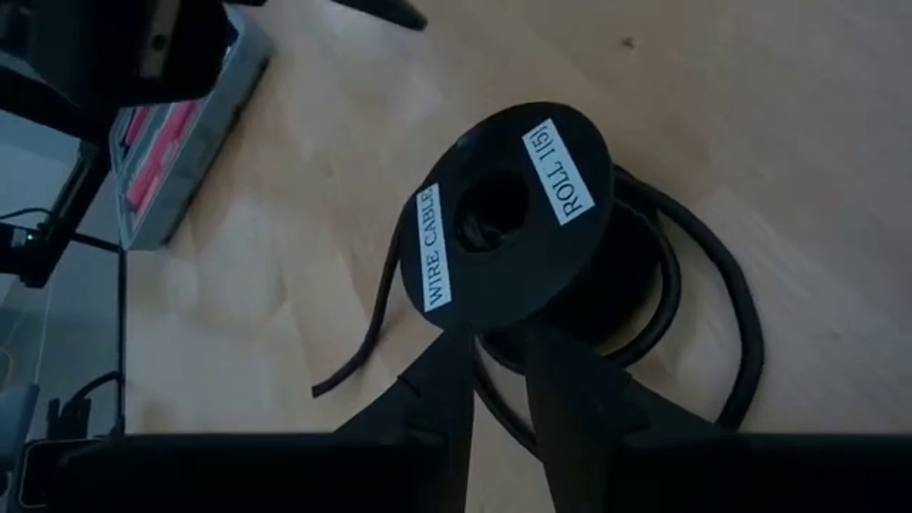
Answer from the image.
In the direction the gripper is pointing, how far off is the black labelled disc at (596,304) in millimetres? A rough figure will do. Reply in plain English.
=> Close to 17 mm.
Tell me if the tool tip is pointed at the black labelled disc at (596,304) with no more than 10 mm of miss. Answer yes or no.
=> No.
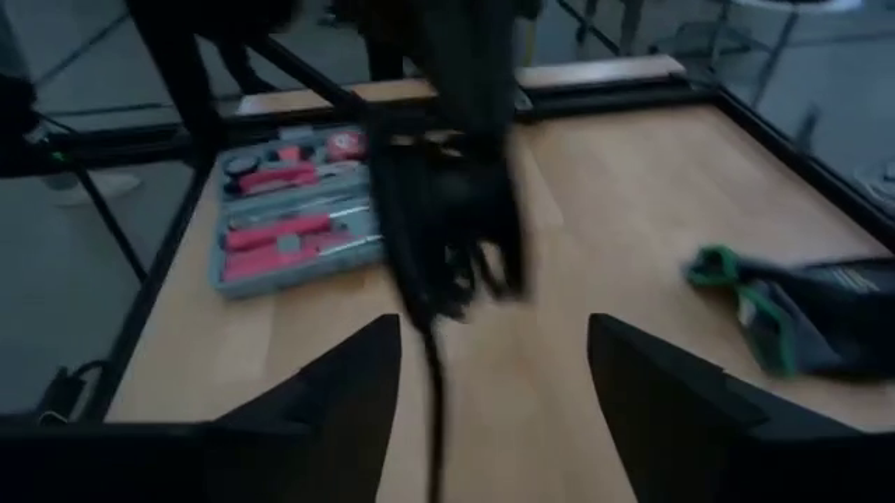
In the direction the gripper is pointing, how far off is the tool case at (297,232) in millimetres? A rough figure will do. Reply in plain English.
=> Close to 362 mm.
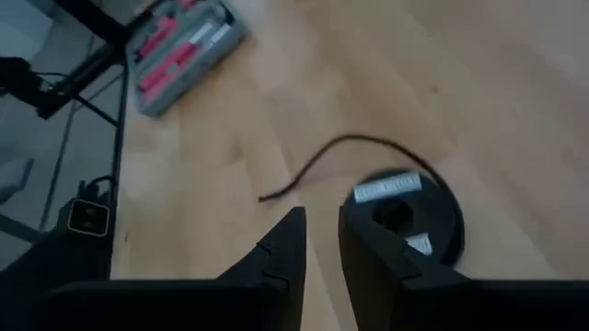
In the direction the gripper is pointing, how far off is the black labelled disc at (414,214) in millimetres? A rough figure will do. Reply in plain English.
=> Close to 63 mm.
